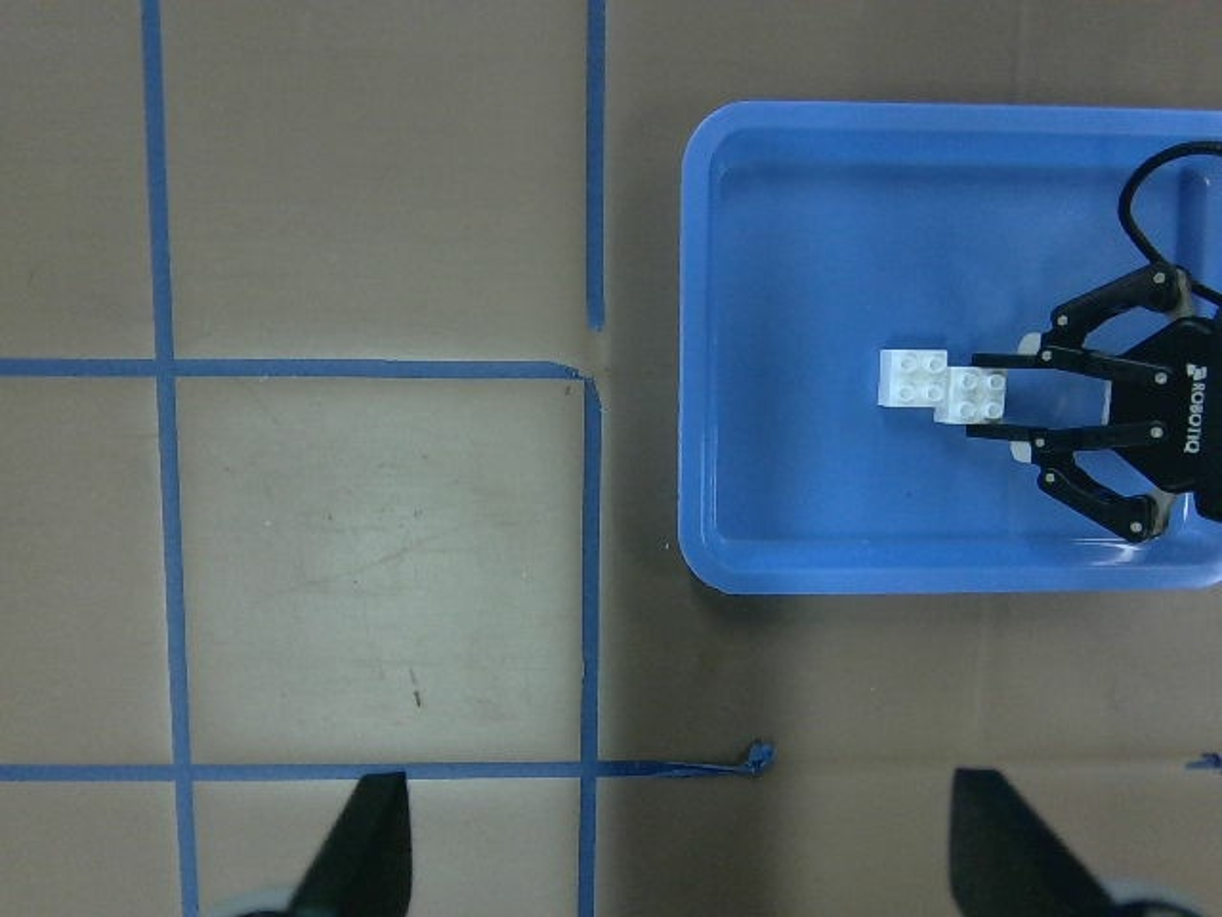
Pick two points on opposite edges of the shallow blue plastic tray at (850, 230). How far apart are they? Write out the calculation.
True span ≈ 26.4 cm
Edge pixels: (950, 106), (950, 591)
Span in the image = 591 − 106 = 485 px
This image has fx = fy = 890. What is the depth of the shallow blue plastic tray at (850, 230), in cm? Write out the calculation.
Distance = focal length × true span / span in the image = 890 × 26.4 / 485 = 48.4 cm
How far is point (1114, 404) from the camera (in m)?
0.438
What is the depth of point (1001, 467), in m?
0.524
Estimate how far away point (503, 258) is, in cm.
49.8
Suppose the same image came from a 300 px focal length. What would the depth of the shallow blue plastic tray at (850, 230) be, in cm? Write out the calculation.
Distance = focal length × true span / span in the image = 300 × 26.4 / 485 = 16.3 cm
